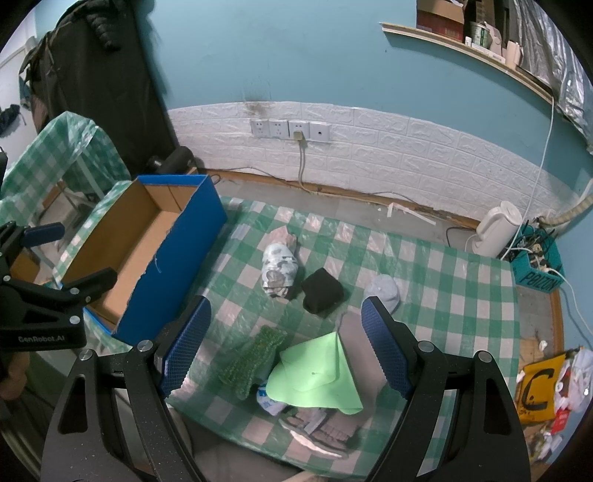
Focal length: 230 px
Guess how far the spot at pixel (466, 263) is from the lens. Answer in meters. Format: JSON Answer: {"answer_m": 0.329}
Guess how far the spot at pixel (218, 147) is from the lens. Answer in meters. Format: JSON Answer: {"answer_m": 1.041}
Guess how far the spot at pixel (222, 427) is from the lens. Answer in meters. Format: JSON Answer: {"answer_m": 0.222}
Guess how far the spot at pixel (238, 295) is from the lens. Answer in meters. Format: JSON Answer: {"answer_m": 0.350}
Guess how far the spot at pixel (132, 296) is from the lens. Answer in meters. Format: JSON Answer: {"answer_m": 0.240}
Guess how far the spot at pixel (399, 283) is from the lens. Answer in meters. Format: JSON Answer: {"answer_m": 0.343}
